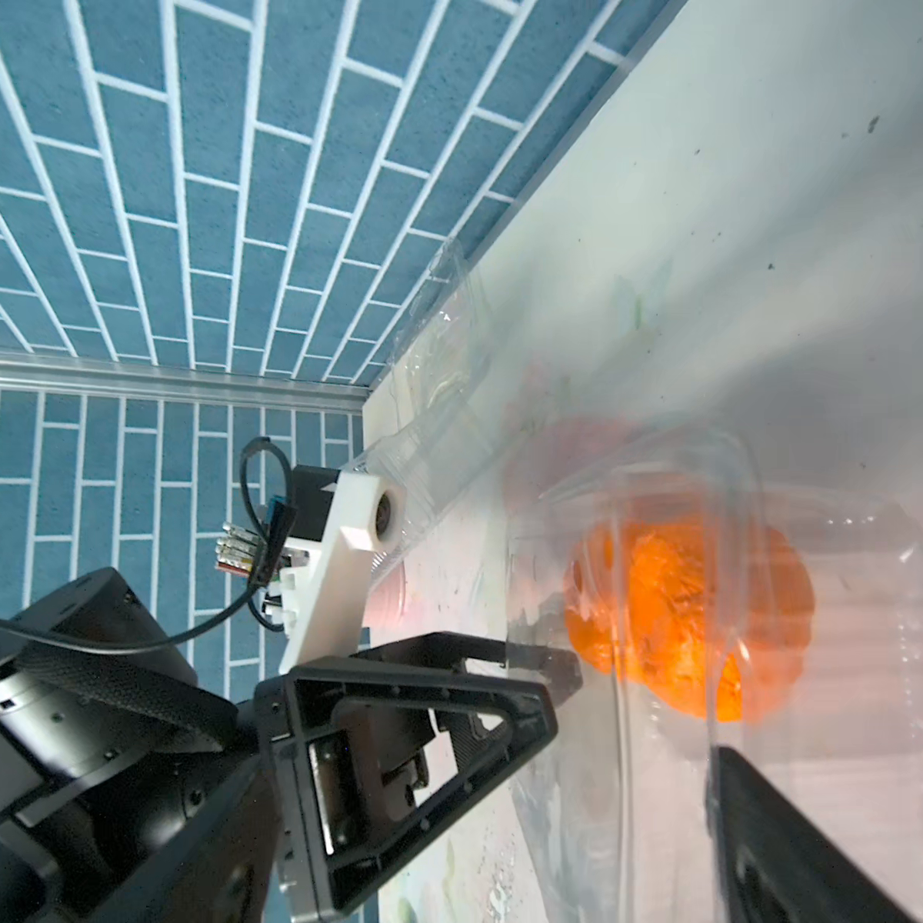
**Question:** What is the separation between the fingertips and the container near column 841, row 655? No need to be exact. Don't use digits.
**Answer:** Fifteen centimetres

